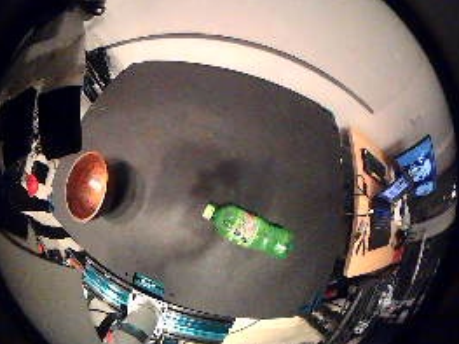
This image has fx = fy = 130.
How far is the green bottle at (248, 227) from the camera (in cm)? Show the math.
Actual size ≈ 4.1 cm
Endpoints: (240, 246), (254, 215)
Apparent size = sqrt((254 - 240)^2 + (246 - 215)^2) = 34 px
Distance = focal length * actual size / apparent size = 130 * 4.1 / 34 = 15.7 cm
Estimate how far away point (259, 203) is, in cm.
34.1
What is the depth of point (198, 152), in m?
0.38
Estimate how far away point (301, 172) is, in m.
0.38
